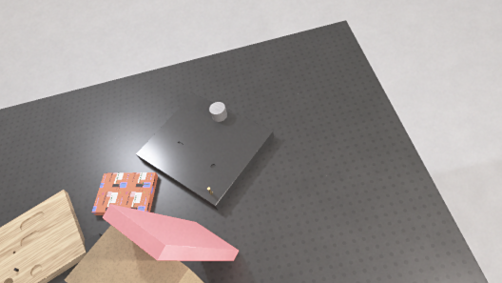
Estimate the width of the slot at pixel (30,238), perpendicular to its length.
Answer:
0.018 m
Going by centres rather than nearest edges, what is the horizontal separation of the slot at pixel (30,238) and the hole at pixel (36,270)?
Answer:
0.071 m
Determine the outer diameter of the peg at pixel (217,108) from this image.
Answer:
0.032 m
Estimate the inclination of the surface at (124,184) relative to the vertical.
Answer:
90 degrees
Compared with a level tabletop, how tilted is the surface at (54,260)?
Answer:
0 degrees
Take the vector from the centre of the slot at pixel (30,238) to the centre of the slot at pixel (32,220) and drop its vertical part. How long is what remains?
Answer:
0.037 m
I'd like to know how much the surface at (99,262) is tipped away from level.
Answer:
0 degrees
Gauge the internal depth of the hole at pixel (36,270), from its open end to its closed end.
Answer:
0.004 m
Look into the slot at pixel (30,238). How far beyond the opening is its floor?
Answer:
0.003 m
